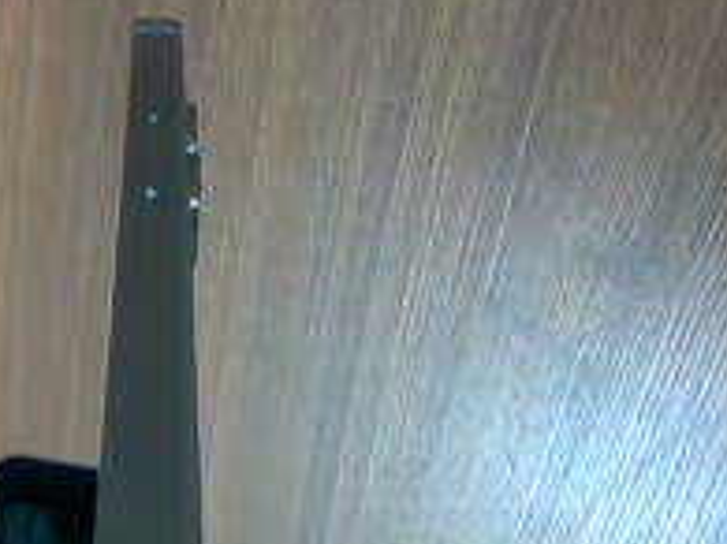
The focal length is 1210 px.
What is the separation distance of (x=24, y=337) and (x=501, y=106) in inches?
12.33

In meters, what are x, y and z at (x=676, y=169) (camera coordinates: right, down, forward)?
(0.097, -0.032, 0.408)

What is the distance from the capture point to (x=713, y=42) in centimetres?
39.1

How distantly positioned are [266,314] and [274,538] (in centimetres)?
11.2

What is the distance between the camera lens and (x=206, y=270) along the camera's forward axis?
1.769 feet

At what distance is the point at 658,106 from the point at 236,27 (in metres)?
0.173

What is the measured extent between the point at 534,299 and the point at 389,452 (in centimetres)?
10.1

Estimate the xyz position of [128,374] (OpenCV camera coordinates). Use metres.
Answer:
(-0.022, 0.010, 0.111)

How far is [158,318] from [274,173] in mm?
386

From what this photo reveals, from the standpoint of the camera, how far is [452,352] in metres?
0.477

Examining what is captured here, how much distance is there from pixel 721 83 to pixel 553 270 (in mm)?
86

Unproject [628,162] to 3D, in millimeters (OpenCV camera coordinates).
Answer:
(84, -36, 418)

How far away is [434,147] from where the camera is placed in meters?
0.457

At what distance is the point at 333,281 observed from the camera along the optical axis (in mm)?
501

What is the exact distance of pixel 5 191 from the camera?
1.992 feet

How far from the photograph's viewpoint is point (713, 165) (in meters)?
0.402

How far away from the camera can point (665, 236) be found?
41.7cm

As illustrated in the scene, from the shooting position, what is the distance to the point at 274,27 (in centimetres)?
48.2
